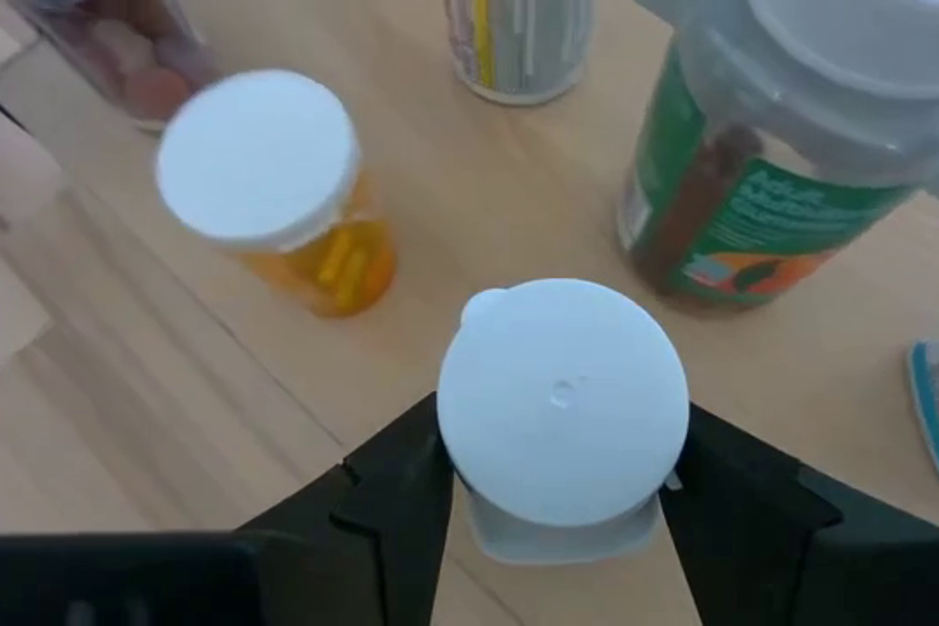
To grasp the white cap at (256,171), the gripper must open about 47 millimeters.
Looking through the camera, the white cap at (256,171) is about 128 millimeters away.
